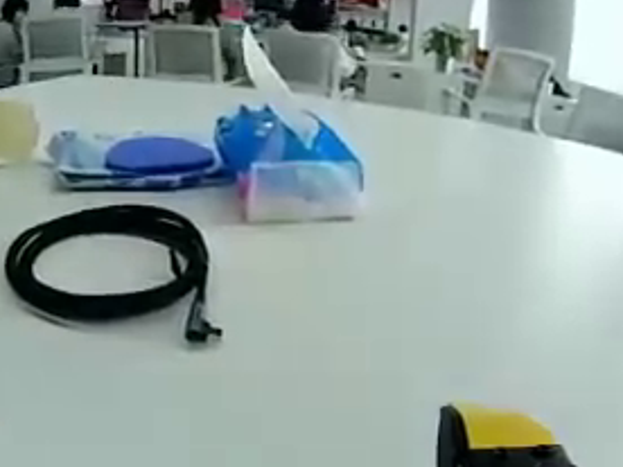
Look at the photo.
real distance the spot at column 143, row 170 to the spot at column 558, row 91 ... 3.78 m
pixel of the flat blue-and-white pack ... column 136, row 159
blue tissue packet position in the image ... column 292, row 163
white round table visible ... Yes
